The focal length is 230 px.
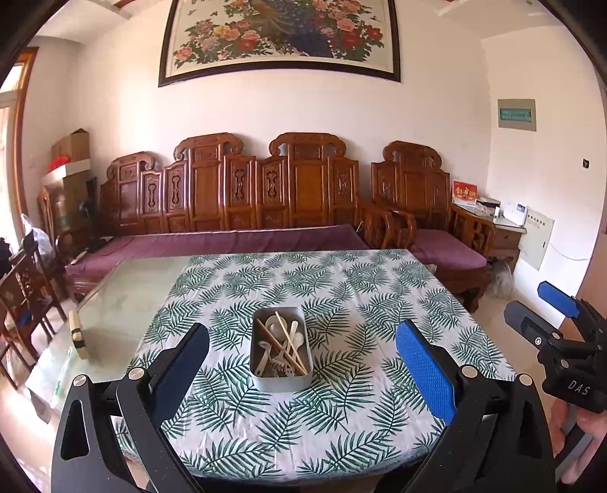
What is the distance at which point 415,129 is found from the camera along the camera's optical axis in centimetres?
144.4

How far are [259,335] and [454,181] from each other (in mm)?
1896

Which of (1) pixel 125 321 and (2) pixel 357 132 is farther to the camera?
(2) pixel 357 132

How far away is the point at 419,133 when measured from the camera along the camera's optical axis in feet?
4.77

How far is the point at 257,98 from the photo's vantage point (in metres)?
1.31

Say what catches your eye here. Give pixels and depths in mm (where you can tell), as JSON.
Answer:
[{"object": "table", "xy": [125, 292], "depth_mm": 667}, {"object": "small wooden block", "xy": [77, 334]}, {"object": "leaf-print cloth", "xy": [341, 288], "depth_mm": 741}, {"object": "utensils", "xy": [282, 347], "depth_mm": 487}]

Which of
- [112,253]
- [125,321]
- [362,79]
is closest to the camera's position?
[125,321]

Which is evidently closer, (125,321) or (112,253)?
(125,321)

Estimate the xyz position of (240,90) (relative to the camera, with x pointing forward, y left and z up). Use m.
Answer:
(1.270, 0.432, 1.159)

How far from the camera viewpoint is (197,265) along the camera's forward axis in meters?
0.85

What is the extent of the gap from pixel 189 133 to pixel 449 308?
5.973ft

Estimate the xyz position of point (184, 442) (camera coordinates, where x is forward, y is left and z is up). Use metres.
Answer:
(0.276, 0.210, -0.328)

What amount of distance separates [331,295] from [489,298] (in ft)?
5.17

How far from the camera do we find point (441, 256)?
3.761ft

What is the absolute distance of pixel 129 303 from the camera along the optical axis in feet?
2.01

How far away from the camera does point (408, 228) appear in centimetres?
107.6

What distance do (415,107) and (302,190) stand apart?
1.13 metres

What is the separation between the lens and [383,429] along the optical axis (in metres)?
0.32
